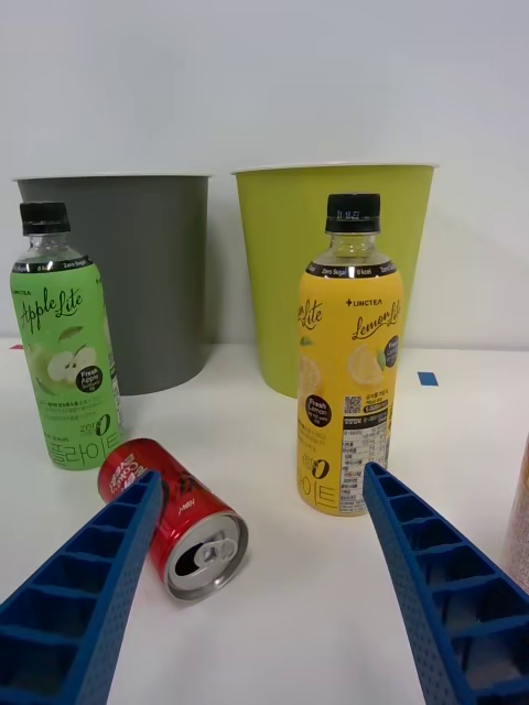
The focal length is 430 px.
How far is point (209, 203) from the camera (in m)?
0.56
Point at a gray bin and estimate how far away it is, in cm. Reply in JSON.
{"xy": [137, 277], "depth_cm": 43.0}
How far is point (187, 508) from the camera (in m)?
0.23
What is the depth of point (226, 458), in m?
0.36
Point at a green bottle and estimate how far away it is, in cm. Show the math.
Pixel: (65, 353)
Edge pixels: (37, 202), (96, 467)
Apparent span = √((96 - 37)² + (467 - 202)²) = 271 px
Physical span ≈ 20.4 cm
Depth = focal length · physical span / apparent span = 430 · 20.4 / 271 = 32.4 cm
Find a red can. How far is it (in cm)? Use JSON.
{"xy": [177, 518], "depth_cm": 22.5}
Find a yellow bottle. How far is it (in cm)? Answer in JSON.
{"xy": [347, 364], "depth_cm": 25.2}
